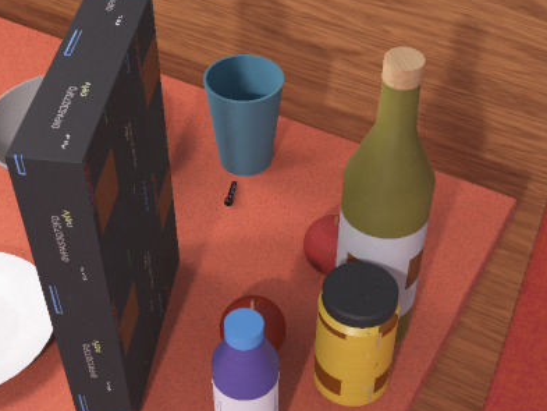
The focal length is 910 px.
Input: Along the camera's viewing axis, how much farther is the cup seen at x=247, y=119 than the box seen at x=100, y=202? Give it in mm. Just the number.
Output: 332
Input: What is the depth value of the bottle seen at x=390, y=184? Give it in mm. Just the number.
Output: 714
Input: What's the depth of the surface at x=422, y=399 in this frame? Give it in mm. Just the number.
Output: 1664
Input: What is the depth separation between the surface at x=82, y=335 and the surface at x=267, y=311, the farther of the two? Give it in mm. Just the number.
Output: 112
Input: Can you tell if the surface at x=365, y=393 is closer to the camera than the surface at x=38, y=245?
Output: no
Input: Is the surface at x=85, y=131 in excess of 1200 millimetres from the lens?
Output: no
